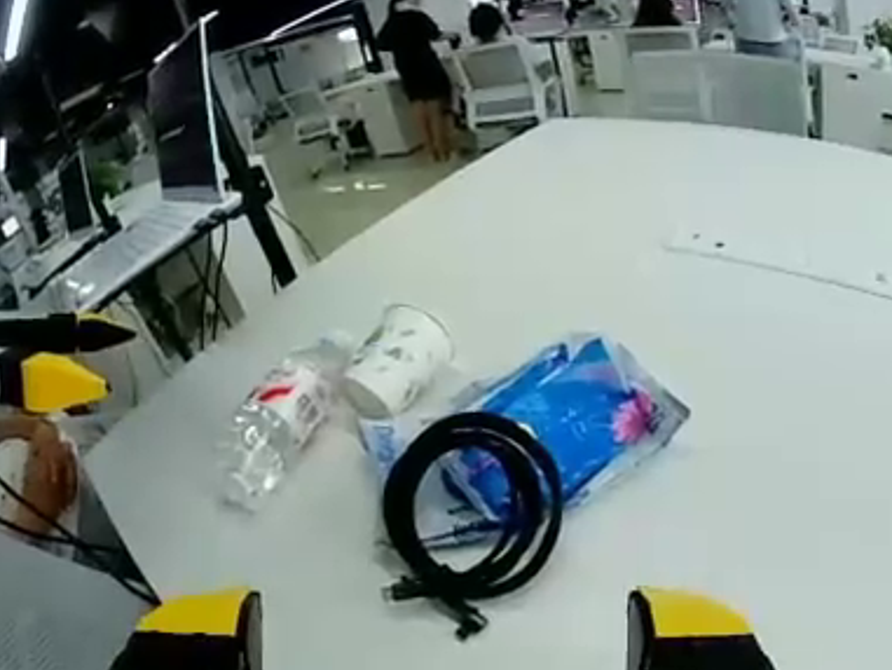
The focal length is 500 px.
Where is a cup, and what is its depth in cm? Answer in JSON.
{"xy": [410, 347], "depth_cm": 38.1}
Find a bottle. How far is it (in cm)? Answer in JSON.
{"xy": [284, 411], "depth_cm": 37.2}
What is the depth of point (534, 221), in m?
0.633
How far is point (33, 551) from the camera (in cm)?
25.6
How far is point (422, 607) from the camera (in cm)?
26.9
